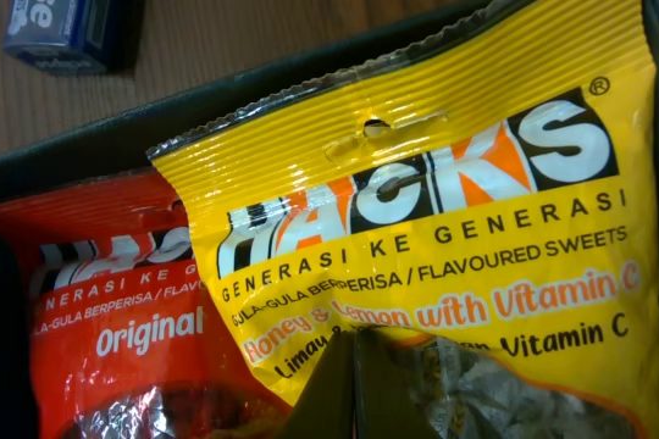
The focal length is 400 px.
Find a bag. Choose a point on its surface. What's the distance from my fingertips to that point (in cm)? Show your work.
Where the fingertips would meet: at (347, 363), depth ≈ 9.5 cm
Bag: at (417, 196), depth ≈ 9.1 cm
Forward = object depth − fingertip depth = 9.1 − 9.5 = -0.4 cm
Right of the fingertips ≈ 1.6 cm
Down from the fingertips ≈ -4.0 cm
Total distance = √(forward² + right² + down²) = √((-0.4)² + 1.6² + (-4.0)²) = 4.3 cm
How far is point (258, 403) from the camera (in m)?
0.111
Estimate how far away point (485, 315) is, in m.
0.085
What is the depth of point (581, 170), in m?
0.083
